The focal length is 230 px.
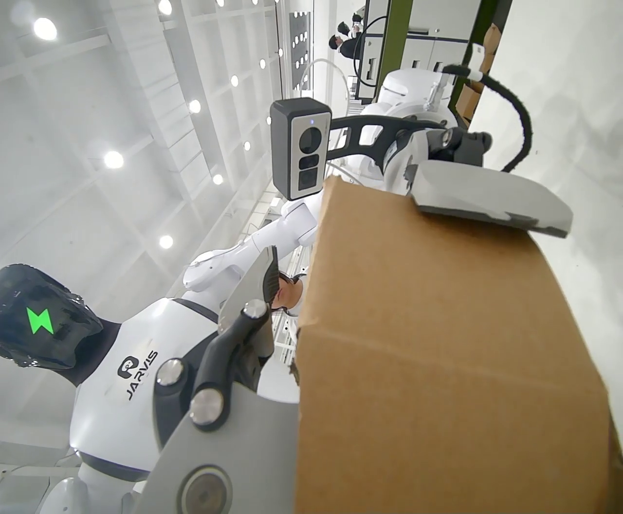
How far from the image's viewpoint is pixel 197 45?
3760 mm

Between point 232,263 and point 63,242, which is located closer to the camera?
point 232,263

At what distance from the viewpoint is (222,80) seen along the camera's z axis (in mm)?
4401

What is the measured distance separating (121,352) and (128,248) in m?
4.453

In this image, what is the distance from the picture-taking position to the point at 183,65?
151.89 inches

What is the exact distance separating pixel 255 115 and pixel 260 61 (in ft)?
3.973

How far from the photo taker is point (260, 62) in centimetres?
526.4

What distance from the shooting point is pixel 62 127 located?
2.877 meters

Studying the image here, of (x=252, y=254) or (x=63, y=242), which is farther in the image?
(x=63, y=242)

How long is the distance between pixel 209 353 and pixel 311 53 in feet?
24.007

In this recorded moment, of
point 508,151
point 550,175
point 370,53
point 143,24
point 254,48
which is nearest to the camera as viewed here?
point 550,175

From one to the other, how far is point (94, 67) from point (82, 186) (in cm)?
172.6

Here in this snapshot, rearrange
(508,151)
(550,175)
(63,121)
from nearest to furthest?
(550,175) < (508,151) < (63,121)

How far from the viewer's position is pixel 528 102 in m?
0.256

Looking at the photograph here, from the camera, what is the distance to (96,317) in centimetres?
44.7

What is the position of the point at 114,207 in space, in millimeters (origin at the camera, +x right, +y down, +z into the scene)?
(-3048, -632, 3560)

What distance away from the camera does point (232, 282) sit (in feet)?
1.775

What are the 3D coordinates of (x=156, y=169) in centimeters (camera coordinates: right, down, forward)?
(-267.9, -138.6, 406.7)

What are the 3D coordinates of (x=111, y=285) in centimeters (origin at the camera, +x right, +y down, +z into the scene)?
(-319.3, 63.4, 366.6)

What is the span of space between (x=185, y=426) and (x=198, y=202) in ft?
17.042

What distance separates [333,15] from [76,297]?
22.252ft

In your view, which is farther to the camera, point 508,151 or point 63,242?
point 63,242

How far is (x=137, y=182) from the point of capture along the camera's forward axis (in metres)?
3.814
